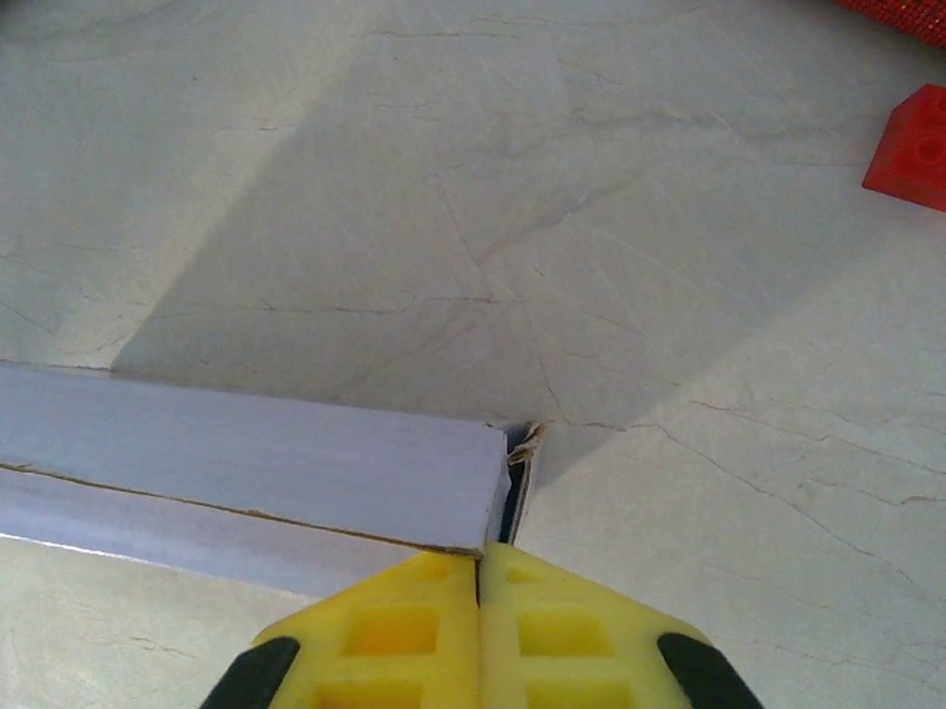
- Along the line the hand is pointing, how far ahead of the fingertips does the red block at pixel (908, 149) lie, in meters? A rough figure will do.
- 0.14 m
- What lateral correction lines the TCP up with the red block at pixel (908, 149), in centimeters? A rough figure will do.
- Right 15 cm
